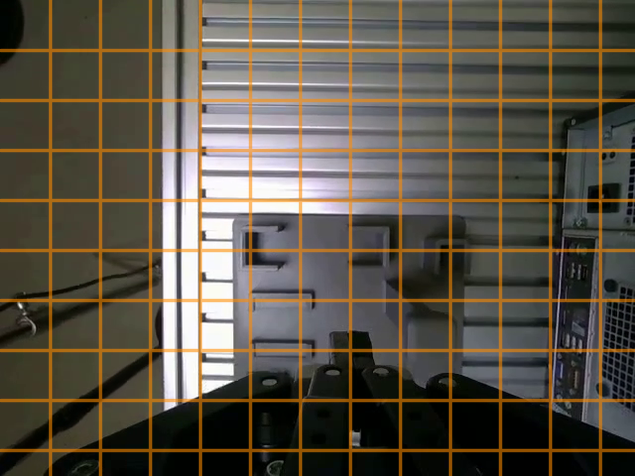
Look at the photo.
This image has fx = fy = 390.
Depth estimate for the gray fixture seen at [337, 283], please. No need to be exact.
37 cm
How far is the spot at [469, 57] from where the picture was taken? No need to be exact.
36 cm
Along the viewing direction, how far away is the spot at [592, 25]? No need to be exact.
35 cm
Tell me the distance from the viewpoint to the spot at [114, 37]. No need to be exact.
112 cm
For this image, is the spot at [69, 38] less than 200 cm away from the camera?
Yes
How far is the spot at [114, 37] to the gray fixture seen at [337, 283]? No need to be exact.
115 cm
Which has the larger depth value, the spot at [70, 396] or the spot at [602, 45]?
The spot at [70, 396]
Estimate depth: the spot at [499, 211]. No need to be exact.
37 cm
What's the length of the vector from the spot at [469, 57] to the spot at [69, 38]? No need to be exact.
122 cm
